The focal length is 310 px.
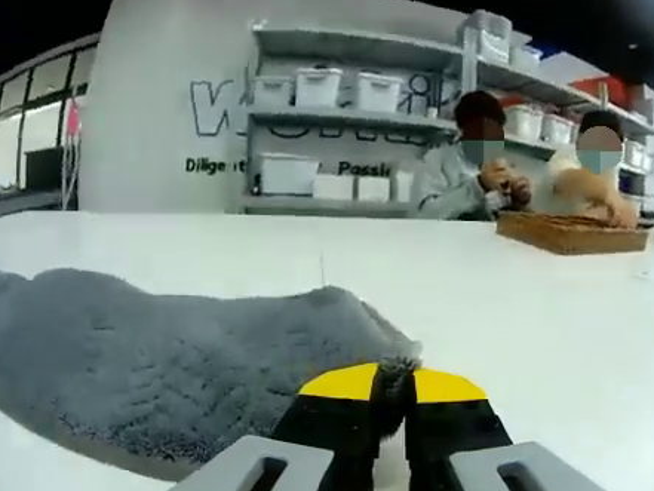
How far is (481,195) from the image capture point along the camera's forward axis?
1.01 metres

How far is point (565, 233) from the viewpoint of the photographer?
1.549 ft

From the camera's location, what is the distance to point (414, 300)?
12.25 inches

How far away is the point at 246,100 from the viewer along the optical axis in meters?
2.33

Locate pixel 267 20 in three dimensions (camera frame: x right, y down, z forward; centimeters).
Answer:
(-60.9, -190.7, 218.1)

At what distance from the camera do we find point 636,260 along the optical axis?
411 millimetres

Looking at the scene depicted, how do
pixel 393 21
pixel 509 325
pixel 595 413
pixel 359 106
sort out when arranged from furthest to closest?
pixel 393 21
pixel 359 106
pixel 509 325
pixel 595 413

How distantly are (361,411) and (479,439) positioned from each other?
1.34 inches

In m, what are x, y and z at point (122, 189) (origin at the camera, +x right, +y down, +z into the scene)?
(-1.874, -0.454, 2.367)

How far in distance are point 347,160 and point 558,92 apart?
203.5 cm

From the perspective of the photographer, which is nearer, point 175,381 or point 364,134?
point 175,381

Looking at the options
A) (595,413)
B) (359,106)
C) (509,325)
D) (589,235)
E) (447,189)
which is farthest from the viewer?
(359,106)

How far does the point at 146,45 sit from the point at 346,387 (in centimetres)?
316.3

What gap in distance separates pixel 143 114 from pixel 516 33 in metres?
3.80

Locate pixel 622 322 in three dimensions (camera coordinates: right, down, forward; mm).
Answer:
(283, 85, 201)

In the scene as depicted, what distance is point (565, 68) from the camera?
243.1 centimetres

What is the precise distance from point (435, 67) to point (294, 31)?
1.20m

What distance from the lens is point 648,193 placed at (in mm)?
2341

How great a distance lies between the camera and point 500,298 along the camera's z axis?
30.0 centimetres

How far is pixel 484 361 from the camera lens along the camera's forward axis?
19.1 cm

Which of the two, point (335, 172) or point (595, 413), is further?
point (335, 172)

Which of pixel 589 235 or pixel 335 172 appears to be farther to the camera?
pixel 335 172

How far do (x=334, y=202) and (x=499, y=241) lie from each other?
1475mm
